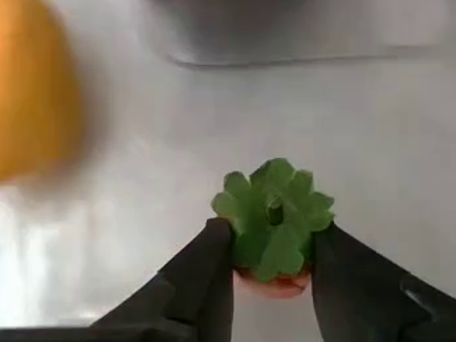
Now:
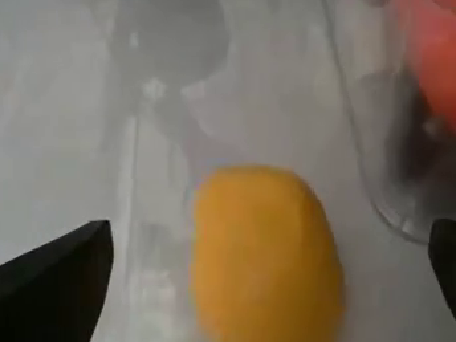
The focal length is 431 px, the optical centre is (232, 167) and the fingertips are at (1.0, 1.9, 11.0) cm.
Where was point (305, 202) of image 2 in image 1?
[18, 16]
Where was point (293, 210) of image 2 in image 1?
[1, 24]
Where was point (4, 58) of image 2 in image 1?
out of view
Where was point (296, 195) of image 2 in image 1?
[9, 9]
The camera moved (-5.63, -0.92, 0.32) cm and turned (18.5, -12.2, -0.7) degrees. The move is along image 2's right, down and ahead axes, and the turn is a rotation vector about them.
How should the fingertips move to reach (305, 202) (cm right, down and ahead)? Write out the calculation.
In image 1: (18, 16)
Lens distortion: small
Corrected for the turn = (18, 16) rotated by (-18.5, 12.2, 0.7) degrees = (132, 165)
Parallax in x = 132 - 305 = -173 px
Pixels from centre = 132 - 232 = -100 px
Depth = (focal length * move right - pixels from centre * move ahead) / parallax = (431 * (-5.63) - (-100) * 0.32) / (-173) = (-2426.53 - (-32)) / (-173) = -2394.53 / (-173) = 13.8 cm
Right of the camera = (x - centre x) * depth / focal length = (305 - 232) * 13.8 / 431 = 2.3 cm
Down from the camera = (y - centre y) * depth / focal length = (202 - 167) * 13.8 / 431 = 1.1 cm
Offset = (right, down, depth) - fingertips = (2.3, 1.1, 13.8) - (1.0, 1.9, 11.0) = (1.3, -0.8, 2.8) cm
Between the fingers? no
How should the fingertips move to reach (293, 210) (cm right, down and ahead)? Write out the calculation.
In image 1: (1, 24)
Lens distortion: small
Corrected for the turn = (1, 24) rotated by (-18.5, 12.2, 0.7) degrees = (118, 172)
Parallax in x = 118 - 293 = -175 px
Pixels from centre = 118 - 232 = -114 px
Depth = (focal length * move right - pixels from centre * move ahead) / parallax = (431 * (-5.63) - (-114) * 0.32) / (-175) = (-2426.53 - (-36.48)) / (-175) = -2390.05 / (-175) = 13.7 cm
Right of the camera = (x - centre x) * depth / focal length = (293 - 232) * 13.7 / 431 = 1.9 cm
Down from the camera = (y - centre y) * depth / focal length = (210 - 167) * 13.7 / 431 = 1.4 cm
Offset = (right, down, depth) - fingertips = (1.9, 1.4, 13.7) - (1.0, 1.9, 11.0) = (0.9, -0.5, 2.7) cm
Between the fingers? no
